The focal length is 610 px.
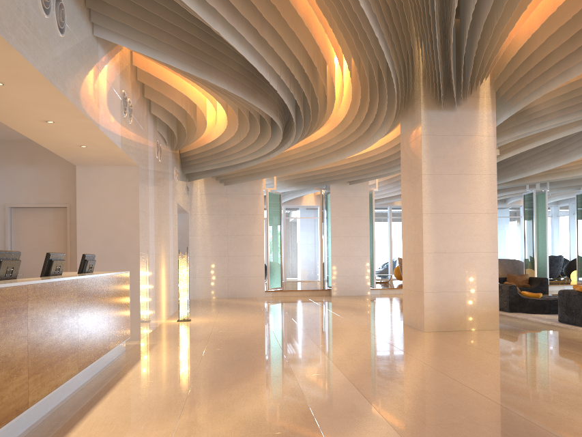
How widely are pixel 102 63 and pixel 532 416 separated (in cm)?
560

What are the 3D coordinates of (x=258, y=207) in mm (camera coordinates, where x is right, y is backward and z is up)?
(-1026, -19204, 326)

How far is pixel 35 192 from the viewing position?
9257 millimetres

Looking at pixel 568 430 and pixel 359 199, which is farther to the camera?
pixel 359 199

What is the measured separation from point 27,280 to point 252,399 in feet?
6.57

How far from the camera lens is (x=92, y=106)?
6349mm

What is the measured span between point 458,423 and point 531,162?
45.2ft

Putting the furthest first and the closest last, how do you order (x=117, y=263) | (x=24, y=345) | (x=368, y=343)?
(x=117, y=263) > (x=368, y=343) > (x=24, y=345)

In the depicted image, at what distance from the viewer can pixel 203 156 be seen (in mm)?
15265

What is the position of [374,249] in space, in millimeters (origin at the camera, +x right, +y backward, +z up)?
(2694, -19445, -1005)

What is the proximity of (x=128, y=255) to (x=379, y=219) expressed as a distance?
62.5 ft

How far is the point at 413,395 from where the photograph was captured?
5075mm

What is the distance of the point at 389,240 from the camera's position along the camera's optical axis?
1059 inches

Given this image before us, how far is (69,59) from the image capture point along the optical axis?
554cm

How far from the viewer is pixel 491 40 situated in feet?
26.0

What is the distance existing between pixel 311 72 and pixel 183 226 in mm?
10329

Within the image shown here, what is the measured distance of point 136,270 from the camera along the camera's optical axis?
29.9 ft

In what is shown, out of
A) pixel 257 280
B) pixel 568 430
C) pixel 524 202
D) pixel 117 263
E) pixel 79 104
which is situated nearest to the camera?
pixel 568 430

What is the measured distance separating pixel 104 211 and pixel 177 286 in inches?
222

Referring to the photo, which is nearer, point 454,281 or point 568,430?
point 568,430

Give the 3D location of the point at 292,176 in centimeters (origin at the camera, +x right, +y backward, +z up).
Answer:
(5, -1952, 134)

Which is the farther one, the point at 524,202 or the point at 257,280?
the point at 524,202

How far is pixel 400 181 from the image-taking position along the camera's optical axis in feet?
67.2
